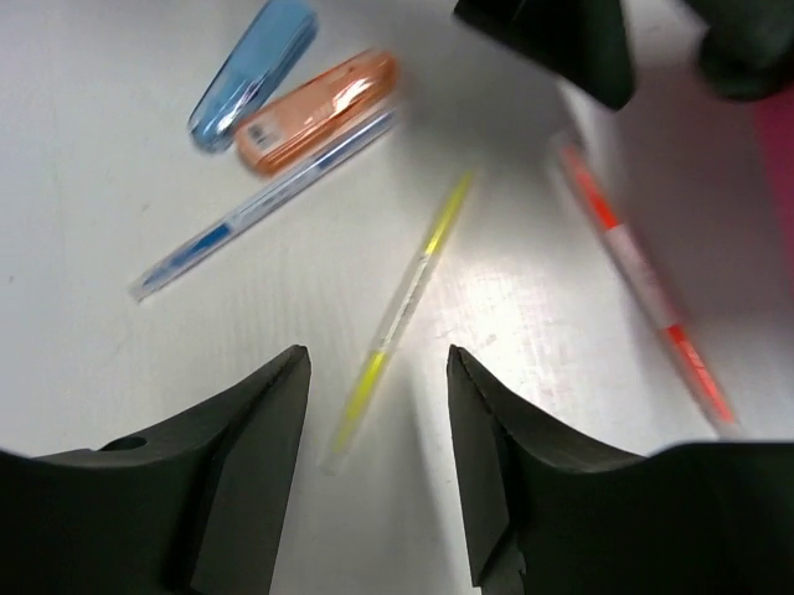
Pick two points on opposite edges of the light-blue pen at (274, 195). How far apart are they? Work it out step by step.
Actual size ≈ 14.9 cm
Edge pixels: (132, 294), (394, 113)
Size in the image = sqrt((394 - 132)^2 + (294 - 113)^2) = 318 px
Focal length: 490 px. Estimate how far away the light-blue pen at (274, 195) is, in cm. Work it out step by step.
Depth = focal length * actual size / size in the image = 490 * 14.9 / 318 = 23.0 cm
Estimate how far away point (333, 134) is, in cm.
23.4
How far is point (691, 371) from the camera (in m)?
0.20
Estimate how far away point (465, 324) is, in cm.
21.5
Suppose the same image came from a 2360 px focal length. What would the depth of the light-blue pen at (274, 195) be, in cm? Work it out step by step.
Depth = focal length * actual size / size in the image = 2360 * 14.9 / 318 = 110.6 cm
